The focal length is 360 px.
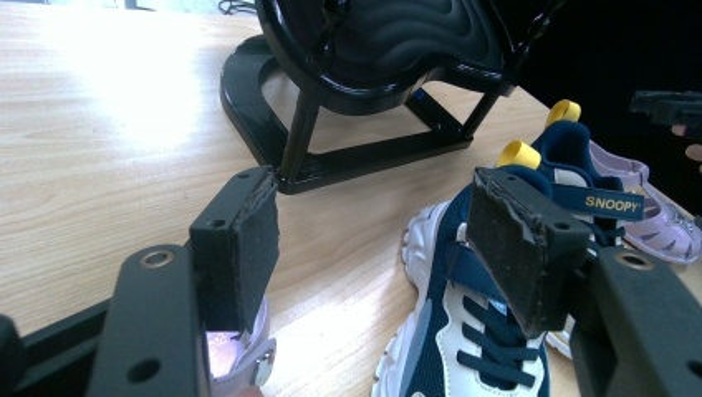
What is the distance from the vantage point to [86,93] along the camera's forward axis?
300 millimetres

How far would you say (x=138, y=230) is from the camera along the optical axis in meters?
0.23

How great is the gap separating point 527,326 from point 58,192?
0.28 meters

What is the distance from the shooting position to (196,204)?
10.30 inches

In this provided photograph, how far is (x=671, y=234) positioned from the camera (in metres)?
0.42

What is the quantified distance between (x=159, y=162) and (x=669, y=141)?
756 millimetres

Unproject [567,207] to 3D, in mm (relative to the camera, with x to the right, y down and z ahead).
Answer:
(169, 7, 279)

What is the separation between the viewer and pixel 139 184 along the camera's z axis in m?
0.26

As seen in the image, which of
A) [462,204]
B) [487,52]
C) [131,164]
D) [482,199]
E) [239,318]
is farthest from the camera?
[487,52]

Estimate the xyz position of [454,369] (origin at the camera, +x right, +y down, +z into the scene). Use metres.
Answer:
(0.052, 0.086, 0.179)

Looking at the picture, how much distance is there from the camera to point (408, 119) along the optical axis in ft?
1.45

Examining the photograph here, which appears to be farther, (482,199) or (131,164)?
(131,164)

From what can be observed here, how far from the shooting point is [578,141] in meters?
0.33

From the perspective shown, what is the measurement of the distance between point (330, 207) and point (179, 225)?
11.6 centimetres

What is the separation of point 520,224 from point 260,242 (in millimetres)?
63

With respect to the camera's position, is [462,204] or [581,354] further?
[462,204]

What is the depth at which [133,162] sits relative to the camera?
0.27 m

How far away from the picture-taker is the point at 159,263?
71mm

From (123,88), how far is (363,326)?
0.29 meters

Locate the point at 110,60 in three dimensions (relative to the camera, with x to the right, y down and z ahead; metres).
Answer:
(-0.228, -0.131, 0.337)

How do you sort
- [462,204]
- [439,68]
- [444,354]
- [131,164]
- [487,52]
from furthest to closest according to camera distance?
[487,52]
[439,68]
[131,164]
[462,204]
[444,354]

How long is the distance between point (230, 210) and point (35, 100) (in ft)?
1.00

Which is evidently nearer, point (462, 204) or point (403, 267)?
point (462, 204)
